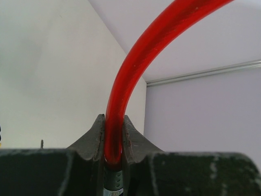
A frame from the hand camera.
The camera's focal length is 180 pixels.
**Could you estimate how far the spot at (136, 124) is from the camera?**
Close to 86.5 cm.

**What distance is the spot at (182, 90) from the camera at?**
100.2 cm.

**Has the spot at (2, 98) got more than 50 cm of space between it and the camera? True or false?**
false

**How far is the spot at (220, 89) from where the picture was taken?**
Roughly 90.9 cm from the viewpoint.

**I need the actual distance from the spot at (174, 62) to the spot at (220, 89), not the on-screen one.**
26.1 cm or so.

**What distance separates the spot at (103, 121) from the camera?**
That's 12.5 cm.

